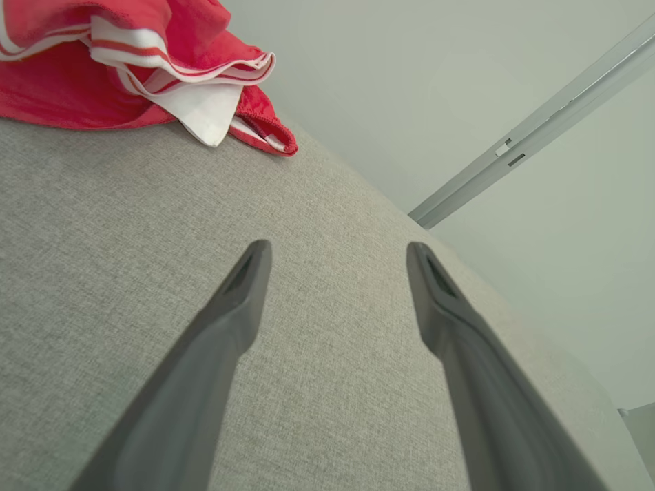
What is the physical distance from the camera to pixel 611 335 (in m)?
0.921

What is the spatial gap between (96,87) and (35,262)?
0.117 meters

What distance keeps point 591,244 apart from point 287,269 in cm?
83.0

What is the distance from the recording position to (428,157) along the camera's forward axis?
70.8 centimetres

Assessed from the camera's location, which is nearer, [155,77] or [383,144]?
[155,77]

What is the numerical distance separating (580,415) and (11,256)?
1.970 feet

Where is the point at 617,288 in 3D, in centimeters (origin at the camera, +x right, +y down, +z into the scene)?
(72.2, 10.8, 83.1)

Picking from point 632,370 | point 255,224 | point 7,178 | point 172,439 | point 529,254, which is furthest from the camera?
point 632,370

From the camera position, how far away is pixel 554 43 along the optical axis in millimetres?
553

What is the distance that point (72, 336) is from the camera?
143 millimetres

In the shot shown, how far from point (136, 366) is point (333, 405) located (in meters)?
0.112

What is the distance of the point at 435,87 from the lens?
62.2cm

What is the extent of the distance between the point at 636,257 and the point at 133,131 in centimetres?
101.6

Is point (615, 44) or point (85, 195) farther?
point (615, 44)

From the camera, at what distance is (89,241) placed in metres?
0.168

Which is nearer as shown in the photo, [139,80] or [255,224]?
[139,80]

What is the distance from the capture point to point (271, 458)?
0.553ft

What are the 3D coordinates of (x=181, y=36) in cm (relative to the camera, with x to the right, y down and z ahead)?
(-8.8, -12.7, 19.6)

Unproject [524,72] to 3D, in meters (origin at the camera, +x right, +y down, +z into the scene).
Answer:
(0.352, -0.309, 0.587)

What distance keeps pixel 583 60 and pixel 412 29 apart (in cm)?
30.1

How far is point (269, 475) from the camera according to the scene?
16.5 cm

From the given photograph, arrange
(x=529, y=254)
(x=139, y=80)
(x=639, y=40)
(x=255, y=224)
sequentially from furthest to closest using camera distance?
(x=529, y=254), (x=639, y=40), (x=255, y=224), (x=139, y=80)

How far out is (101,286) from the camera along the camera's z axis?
16.0 centimetres
